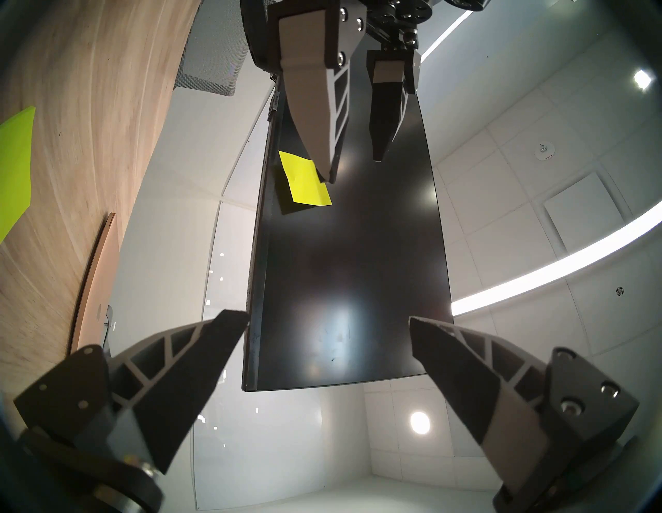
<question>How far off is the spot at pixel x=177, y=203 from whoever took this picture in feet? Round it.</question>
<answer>8 ft</answer>
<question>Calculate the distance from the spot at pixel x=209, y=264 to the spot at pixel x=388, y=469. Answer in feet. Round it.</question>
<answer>9 ft</answer>
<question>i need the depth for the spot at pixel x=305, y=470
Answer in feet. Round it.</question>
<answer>7 ft</answer>
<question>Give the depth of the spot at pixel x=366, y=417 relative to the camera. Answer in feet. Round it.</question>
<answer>9 ft</answer>
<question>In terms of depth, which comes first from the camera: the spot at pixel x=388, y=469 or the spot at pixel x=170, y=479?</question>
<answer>The spot at pixel x=170, y=479</answer>
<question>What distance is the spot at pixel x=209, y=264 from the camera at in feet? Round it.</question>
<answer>8 ft</answer>
